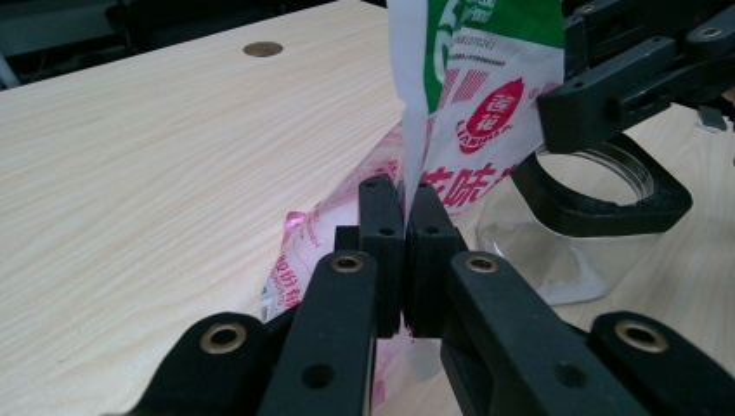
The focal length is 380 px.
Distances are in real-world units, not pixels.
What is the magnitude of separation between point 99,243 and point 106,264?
0.02m

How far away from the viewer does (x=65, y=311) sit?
20.8cm

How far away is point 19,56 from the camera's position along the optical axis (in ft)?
4.23

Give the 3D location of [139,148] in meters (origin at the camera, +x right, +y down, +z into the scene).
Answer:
(-0.193, -0.051, 0.316)

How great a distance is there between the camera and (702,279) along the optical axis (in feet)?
0.81

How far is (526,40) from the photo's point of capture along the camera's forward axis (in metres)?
0.12

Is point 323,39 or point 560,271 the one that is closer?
point 560,271

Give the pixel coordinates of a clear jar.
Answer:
[590, 234]

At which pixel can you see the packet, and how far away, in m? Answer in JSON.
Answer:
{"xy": [486, 113], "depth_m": 0.127}

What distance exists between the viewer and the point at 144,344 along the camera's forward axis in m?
0.20

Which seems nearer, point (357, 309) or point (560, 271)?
point (357, 309)

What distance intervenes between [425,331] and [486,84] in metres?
0.08

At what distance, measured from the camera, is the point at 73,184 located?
28.1 cm

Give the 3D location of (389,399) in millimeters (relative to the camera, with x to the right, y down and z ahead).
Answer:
(11, 94, 184)

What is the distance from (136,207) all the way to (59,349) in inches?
4.15

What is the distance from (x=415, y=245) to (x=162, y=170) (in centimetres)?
27.9

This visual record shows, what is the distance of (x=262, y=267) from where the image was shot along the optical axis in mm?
236

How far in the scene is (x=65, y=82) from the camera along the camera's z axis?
1.279 feet

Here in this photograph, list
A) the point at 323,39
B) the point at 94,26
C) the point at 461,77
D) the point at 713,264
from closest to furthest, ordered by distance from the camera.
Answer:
the point at 461,77
the point at 713,264
the point at 323,39
the point at 94,26
